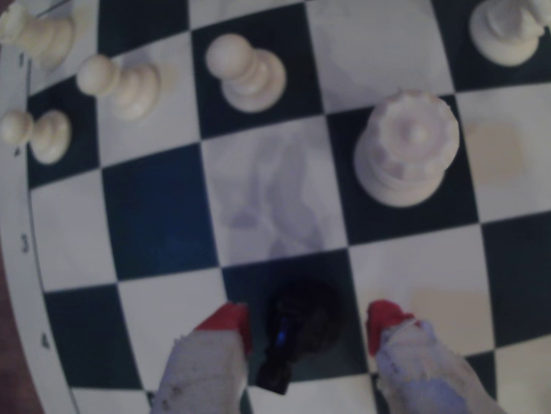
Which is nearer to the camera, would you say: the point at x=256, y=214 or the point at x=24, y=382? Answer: the point at x=256, y=214
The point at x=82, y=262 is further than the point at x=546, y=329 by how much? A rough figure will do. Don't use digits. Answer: three centimetres
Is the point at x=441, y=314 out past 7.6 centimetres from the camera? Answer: yes
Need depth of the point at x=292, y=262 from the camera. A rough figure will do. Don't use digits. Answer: thirteen centimetres
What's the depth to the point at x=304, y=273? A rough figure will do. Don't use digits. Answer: thirteen centimetres
